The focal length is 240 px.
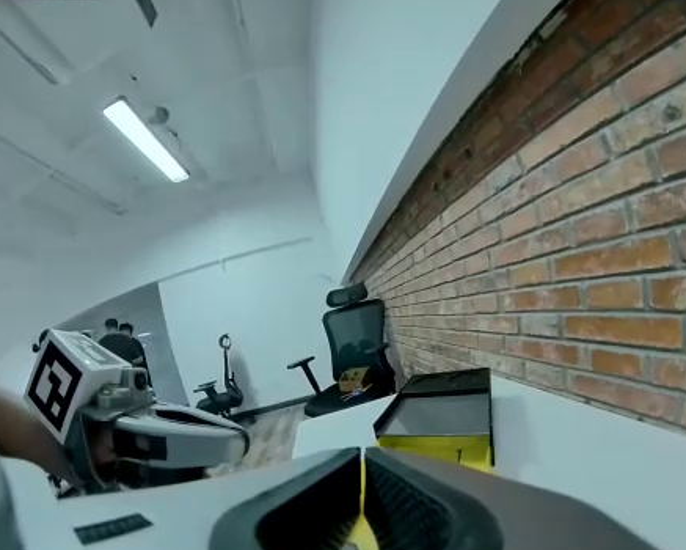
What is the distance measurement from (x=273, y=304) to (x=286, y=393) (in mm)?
1162

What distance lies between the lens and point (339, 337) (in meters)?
1.747

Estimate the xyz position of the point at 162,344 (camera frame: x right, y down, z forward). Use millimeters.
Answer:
(-2512, 833, 2799)

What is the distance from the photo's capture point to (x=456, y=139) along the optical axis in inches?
24.28

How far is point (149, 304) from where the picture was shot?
288.3 centimetres

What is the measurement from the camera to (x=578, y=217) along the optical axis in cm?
31.1

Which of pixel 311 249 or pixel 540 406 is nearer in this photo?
pixel 540 406

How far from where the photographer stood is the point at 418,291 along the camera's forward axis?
107.8cm

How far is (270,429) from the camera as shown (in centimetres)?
219.6

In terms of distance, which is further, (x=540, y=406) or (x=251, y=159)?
(x=251, y=159)

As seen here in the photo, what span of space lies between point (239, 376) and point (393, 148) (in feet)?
9.960

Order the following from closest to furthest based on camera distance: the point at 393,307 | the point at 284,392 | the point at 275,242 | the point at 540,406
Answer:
the point at 540,406 < the point at 393,307 < the point at 284,392 < the point at 275,242

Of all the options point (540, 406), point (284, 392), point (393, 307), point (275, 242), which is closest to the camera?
point (540, 406)

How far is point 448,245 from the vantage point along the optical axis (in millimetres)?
773

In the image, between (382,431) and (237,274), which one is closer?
(382,431)

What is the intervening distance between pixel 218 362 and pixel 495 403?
3.181 m

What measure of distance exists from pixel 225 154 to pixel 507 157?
3046 millimetres

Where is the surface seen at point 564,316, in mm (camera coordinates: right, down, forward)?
(436, 60, 353)

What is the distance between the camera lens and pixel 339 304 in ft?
5.856

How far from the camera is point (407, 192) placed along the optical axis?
3.277 feet

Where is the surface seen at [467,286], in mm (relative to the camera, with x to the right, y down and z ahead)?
(387, 25, 690)

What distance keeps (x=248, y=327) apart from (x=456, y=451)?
2975mm

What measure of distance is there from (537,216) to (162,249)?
389.4cm
